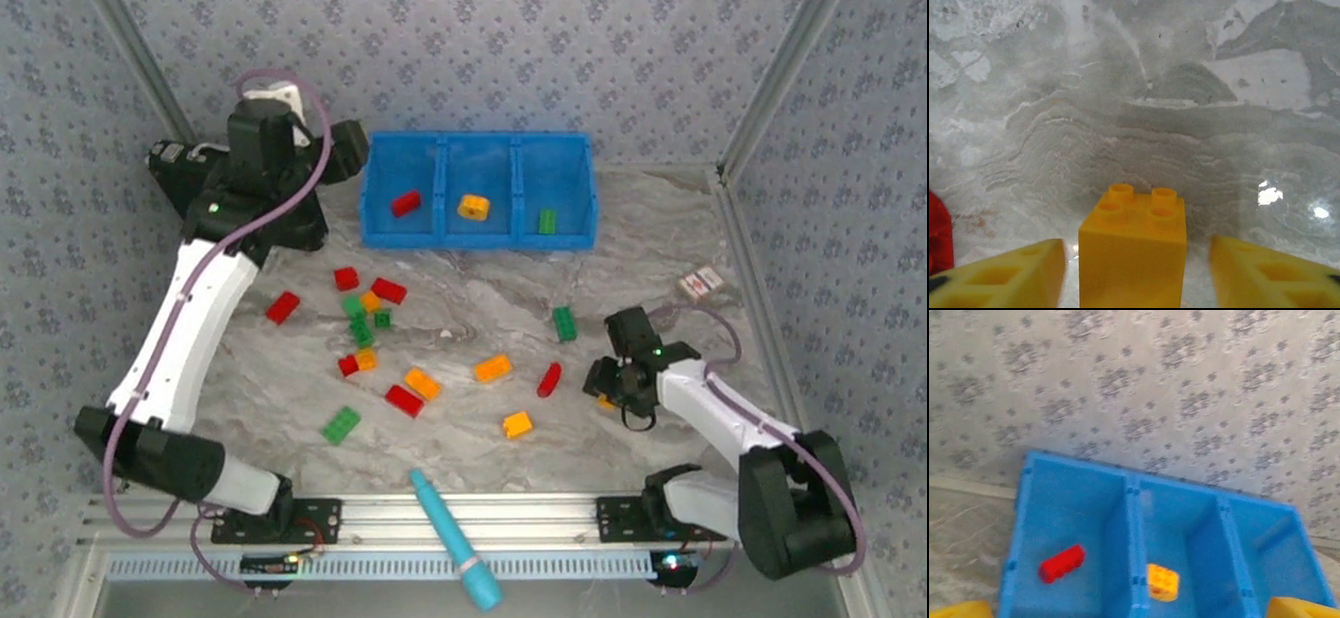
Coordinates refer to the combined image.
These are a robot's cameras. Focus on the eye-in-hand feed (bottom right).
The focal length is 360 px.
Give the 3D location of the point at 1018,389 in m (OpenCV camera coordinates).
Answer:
(-0.147, -0.093, 0.452)

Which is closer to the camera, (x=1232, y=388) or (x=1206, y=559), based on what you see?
(x=1232, y=388)

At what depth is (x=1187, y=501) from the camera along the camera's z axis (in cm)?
57.0

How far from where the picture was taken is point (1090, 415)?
0.492 metres

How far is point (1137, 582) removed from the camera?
414mm

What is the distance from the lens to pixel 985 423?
0.485 m

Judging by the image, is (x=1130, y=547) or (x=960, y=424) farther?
(x=960, y=424)

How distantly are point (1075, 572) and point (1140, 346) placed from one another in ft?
1.050

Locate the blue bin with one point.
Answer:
[1021,530]

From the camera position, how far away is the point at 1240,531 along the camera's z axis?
645 mm

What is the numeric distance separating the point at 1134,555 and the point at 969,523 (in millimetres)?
250

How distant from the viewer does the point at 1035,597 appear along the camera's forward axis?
18.22 inches

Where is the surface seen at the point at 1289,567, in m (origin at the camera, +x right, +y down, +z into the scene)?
(0.258, 0.172, 0.587)

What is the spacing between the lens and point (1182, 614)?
0.525 meters

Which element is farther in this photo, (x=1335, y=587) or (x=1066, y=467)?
(x=1335, y=587)

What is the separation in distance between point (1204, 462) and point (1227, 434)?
0.213ft

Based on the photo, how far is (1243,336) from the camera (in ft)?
1.393

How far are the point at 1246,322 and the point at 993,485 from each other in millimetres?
431
